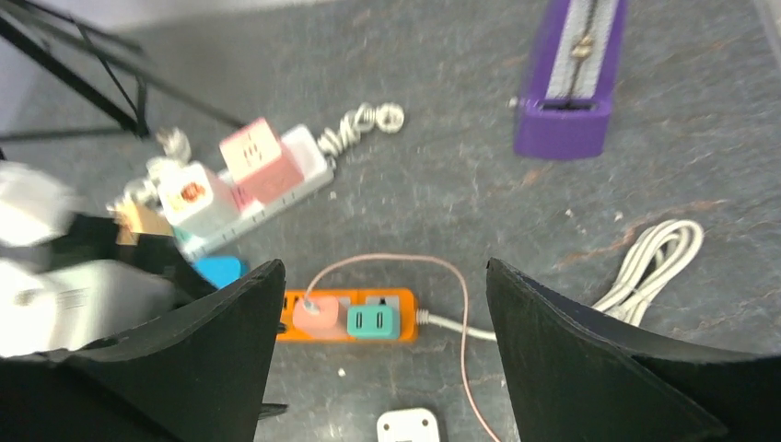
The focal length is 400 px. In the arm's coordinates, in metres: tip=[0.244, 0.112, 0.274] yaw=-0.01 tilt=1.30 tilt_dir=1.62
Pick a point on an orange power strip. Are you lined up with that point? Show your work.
Orange power strip: pixel (359, 296)
Where the gripper would land if lowered vertically: (445, 346)
Gap right in the picture: about -0.080 m
Gap up in the picture: about 0.046 m
Picture right, in the arm's axes = (cos(yaw), sin(yaw)) = (cos(-0.01), sin(-0.01)) = (1.000, -0.010)
Picture up, in the arm's axes = (-sin(yaw), cos(yaw)) = (0.010, 1.000)
Move = gap right * picture right + gap up * picture up = -0.080 * (1.000, -0.010) + 0.046 * (0.010, 1.000) = (-0.080, 0.047) m
New position = tip + move = (0.244, 0.112) + (-0.080, 0.047) = (0.164, 0.159) m
Length of the move = sqrt((-0.080)^2 + 0.047^2) = 0.093 m
Lined up (within 0.02 m)? 0.093 >= 0.02, so no
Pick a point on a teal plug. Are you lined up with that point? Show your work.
Teal plug: pixel (372, 319)
Where the gripper would land if lowered vertically: (445, 346)
Gap right in the picture: about -0.054 m
Gap up in the picture: about 0.014 m
Picture right, in the arm's axes = (cos(yaw), sin(yaw)) = (cos(-0.01), sin(-0.01)) = (1.000, -0.010)
Picture up, in the arm's axes = (-sin(yaw), cos(yaw)) = (0.010, 1.000)
Move = gap right * picture right + gap up * picture up = -0.054 * (1.000, -0.010) + 0.014 * (0.010, 1.000) = (-0.054, 0.015) m
New position = tip + move = (0.244, 0.112) + (-0.054, 0.015) = (0.190, 0.127) m
Length of the move = sqrt((-0.054)^2 + 0.015^2) = 0.056 m
Lined up (within 0.02 m)? 0.056 >= 0.02, so no
